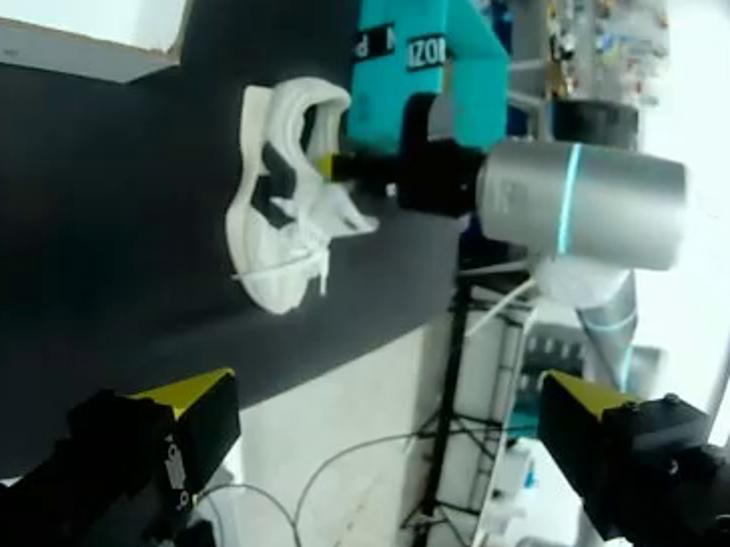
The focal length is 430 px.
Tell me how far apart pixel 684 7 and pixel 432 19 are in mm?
3467

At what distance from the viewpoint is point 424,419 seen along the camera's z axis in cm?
343.5

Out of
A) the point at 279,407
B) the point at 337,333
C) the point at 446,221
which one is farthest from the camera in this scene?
the point at 279,407

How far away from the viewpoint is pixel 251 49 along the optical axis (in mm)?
450

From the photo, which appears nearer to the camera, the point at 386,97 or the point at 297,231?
the point at 297,231

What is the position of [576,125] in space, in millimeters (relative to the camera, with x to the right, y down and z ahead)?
(1424, -972, 2468)

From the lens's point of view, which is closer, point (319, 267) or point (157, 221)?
point (157, 221)

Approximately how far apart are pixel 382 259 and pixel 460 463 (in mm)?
3569

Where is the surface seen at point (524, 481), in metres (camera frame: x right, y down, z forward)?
(1.287, 1.800, 3.086)

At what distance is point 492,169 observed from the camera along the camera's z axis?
0.330 m

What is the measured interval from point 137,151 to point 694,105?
11.728 ft

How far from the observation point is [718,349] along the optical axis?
2.410 m

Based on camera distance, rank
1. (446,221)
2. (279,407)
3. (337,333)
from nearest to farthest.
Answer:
(337,333) → (446,221) → (279,407)

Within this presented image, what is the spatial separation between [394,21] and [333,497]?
8.314 feet

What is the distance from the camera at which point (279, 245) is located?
0.494 metres

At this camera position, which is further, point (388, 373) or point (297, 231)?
point (388, 373)

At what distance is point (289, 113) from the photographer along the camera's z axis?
1.456 ft

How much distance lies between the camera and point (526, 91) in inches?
107.39

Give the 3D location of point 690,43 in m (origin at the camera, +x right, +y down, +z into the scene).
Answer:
(2.600, -1.756, 2.248)

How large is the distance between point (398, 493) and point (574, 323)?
2.023 meters

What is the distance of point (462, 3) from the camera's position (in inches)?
24.39

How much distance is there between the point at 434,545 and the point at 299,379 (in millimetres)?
4458

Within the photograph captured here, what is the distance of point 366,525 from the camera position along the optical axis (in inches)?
112.05
